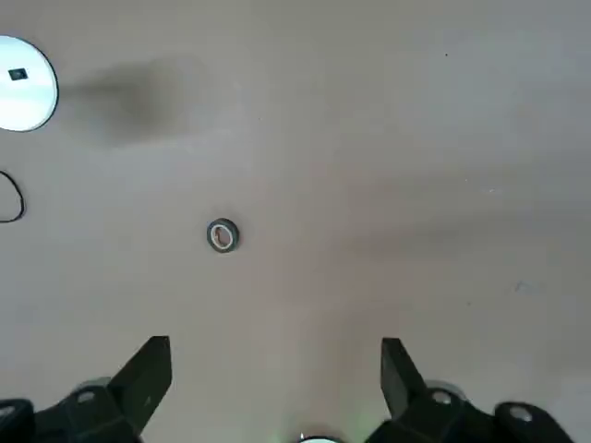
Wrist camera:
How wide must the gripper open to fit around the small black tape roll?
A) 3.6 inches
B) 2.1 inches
B) 2.1 inches

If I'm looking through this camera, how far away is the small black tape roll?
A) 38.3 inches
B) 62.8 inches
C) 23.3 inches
C) 23.3 inches

